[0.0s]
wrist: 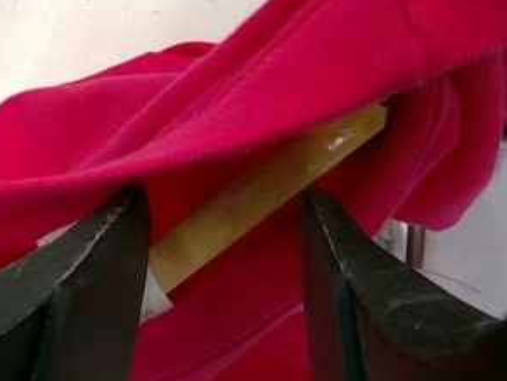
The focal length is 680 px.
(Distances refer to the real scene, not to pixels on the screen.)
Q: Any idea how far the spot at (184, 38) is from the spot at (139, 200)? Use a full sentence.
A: The distance from the spot at (184, 38) to the spot at (139, 200) is 31.1 cm.
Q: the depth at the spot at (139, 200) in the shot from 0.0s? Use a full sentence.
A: The camera is separated from the spot at (139, 200) in the shot from 0.0s by 13.8 cm.
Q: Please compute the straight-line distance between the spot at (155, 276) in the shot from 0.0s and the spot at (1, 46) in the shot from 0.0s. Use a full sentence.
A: In the real scene, the spot at (155, 276) in the shot from 0.0s and the spot at (1, 46) in the shot from 0.0s are separated by 31.3 cm, point to point.
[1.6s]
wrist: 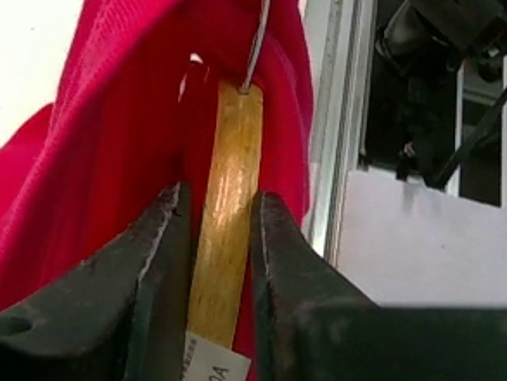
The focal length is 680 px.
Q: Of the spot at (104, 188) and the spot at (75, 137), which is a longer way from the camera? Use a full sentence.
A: Comparing the spot at (75, 137) and the spot at (104, 188), the more distant object is the spot at (104, 188).
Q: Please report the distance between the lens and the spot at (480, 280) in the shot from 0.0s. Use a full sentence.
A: As far as I can tell, the spot at (480, 280) in the shot from 0.0s is 43.3 cm from the camera.
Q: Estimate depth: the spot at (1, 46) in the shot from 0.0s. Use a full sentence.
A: From where the picture was taken, the spot at (1, 46) in the shot from 0.0s is about 40.9 cm away.
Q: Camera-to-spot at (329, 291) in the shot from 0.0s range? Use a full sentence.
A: The spot at (329, 291) in the shot from 0.0s has a depth from the camera of 9.1 cm.
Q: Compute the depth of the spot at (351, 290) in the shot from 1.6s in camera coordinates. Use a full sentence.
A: Seen from the camera, the spot at (351, 290) in the shot from 1.6s lies at a depth of 9.3 cm.
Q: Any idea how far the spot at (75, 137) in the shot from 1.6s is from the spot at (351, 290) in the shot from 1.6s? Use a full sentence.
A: A straight line from the spot at (75, 137) in the shot from 1.6s to the spot at (351, 290) in the shot from 1.6s would be 6.3 cm long.
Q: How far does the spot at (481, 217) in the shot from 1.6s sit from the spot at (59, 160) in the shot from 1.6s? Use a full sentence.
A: As the crow flies, the spot at (59, 160) in the shot from 1.6s to the spot at (481, 217) in the shot from 1.6s is 42.4 cm.
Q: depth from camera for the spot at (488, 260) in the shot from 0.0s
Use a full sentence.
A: Relative to the camera, the spot at (488, 260) in the shot from 0.0s sits at a depth of 43.7 cm.
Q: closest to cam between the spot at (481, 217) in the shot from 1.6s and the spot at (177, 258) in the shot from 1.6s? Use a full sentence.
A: From the camera's viewpoint, the closer of the spot at (481, 217) in the shot from 1.6s and the spot at (177, 258) in the shot from 1.6s is the spot at (177, 258) in the shot from 1.6s.
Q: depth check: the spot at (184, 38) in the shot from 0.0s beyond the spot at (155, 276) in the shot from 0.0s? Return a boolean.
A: True
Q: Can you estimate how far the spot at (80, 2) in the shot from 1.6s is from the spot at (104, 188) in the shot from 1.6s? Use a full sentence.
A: The spot at (80, 2) in the shot from 1.6s lies at a distance from the spot at (104, 188) in the shot from 1.6s of about 36.2 cm.
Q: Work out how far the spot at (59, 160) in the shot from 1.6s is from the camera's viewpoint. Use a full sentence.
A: Measured from the camera, the spot at (59, 160) in the shot from 1.6s is 12.6 cm away.
